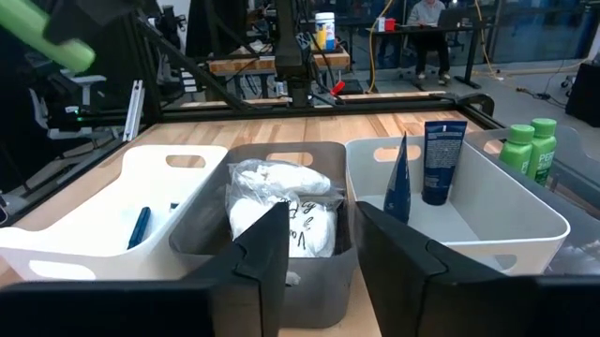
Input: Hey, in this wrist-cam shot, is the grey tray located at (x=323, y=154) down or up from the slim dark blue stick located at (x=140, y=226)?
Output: up
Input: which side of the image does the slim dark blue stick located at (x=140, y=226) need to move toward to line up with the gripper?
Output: right
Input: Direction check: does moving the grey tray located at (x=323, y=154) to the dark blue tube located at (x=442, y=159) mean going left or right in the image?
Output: right
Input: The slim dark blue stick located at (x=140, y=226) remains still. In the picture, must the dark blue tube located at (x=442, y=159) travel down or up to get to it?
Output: down
